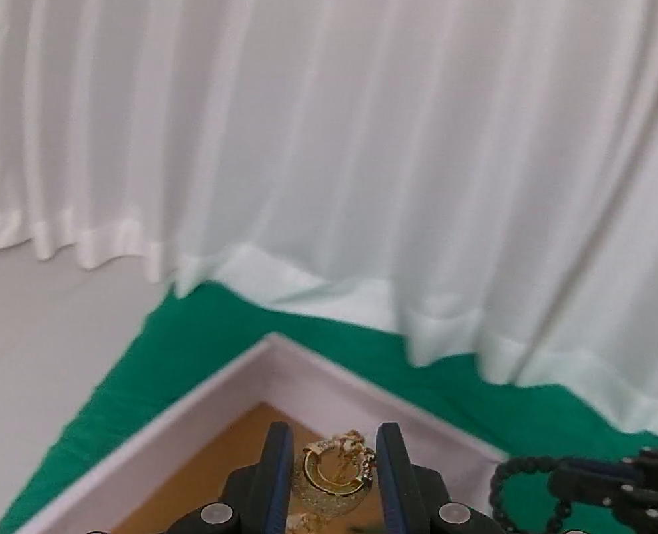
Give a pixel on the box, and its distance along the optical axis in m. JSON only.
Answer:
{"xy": [174, 423], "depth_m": 0.343}

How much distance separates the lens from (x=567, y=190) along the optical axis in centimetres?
53.1

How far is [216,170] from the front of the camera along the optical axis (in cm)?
60.0

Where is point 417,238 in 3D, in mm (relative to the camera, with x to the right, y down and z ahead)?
(136, -47, 629)

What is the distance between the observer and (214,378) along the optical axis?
396 millimetres

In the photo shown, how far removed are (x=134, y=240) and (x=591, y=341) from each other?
87.3cm

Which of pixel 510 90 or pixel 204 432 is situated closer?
pixel 204 432

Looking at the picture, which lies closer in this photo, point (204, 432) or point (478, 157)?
point (204, 432)

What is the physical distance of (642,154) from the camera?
18.56 inches

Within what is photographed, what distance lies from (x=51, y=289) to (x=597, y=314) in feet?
3.223

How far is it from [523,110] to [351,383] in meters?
0.446

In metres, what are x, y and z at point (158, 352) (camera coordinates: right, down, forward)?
(-0.248, 0.117, 0.549)

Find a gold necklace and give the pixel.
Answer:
(331, 473)

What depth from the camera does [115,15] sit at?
20.77 inches

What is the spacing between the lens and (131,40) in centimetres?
56.5

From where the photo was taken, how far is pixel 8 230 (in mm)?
709

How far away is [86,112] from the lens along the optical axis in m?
0.595

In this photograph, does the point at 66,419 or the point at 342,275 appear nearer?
the point at 66,419

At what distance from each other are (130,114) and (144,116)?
46 mm
